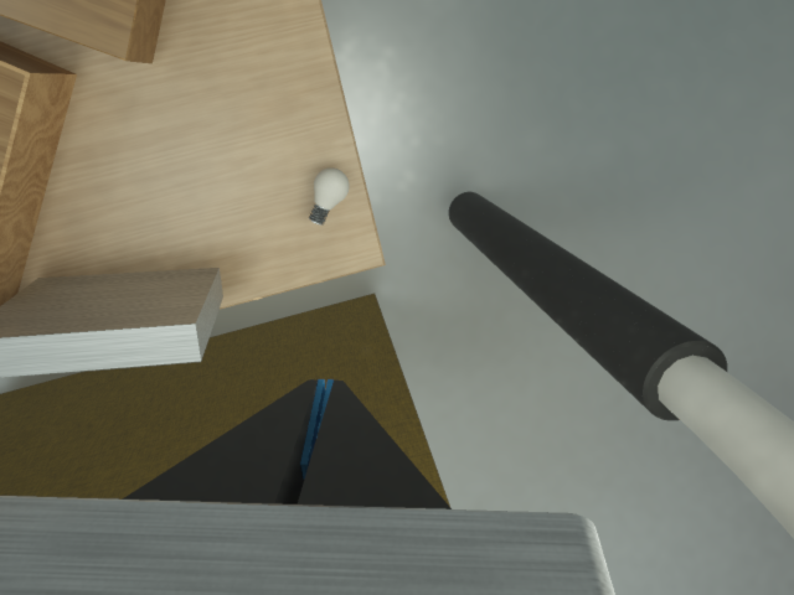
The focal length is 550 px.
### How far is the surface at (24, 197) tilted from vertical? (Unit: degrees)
About 0 deg

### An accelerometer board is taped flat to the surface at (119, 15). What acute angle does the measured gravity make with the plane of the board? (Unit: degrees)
About 90 deg

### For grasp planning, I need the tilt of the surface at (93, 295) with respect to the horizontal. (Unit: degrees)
About 90 deg

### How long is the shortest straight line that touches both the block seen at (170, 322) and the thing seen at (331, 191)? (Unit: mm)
About 83 mm

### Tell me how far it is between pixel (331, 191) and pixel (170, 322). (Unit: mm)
About 147 mm

